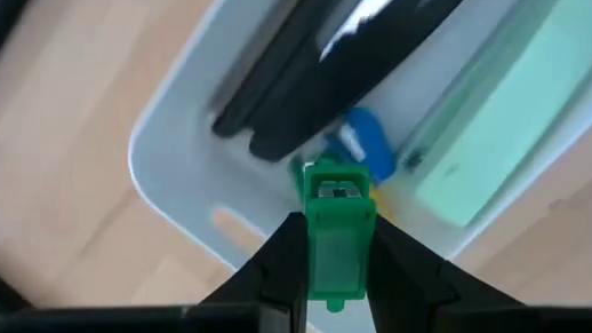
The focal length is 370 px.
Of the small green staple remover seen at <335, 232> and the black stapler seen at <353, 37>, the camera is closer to the small green staple remover.
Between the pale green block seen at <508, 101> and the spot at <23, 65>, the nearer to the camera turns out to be the pale green block seen at <508, 101>.
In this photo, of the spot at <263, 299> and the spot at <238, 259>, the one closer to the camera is the spot at <263, 299>.
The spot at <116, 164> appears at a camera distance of 22.6 centimeters.
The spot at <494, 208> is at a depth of 15.2 centimeters.
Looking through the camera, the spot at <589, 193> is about 19.4 centimeters away.
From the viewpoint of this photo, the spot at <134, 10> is 20.0 centimeters away.
